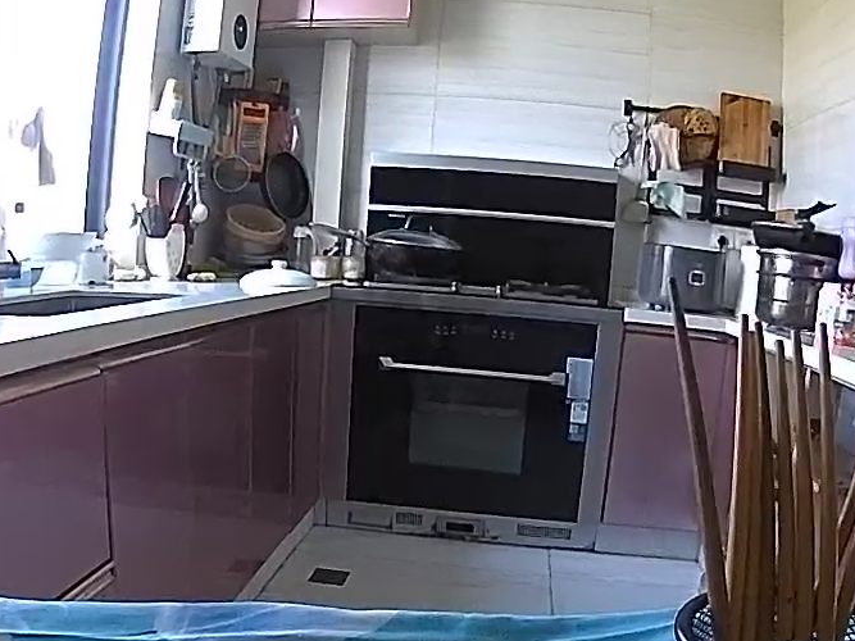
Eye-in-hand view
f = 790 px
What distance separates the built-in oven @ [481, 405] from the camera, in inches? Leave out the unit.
98.9
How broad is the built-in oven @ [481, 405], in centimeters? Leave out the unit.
85.2
